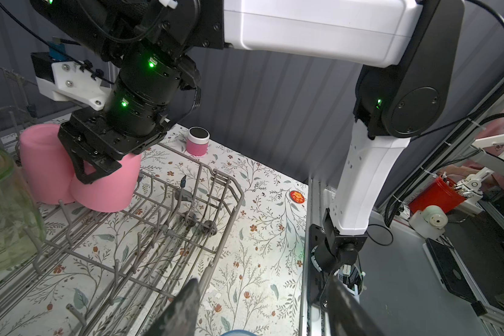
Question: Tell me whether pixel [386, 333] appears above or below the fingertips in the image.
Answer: below

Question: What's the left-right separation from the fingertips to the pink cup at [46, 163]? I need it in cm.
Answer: left: 30.3 centimetres

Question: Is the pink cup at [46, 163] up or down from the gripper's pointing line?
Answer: down

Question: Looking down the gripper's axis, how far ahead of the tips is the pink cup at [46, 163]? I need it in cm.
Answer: about 20.5 centimetres

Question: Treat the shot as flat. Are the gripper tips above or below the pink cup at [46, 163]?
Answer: below

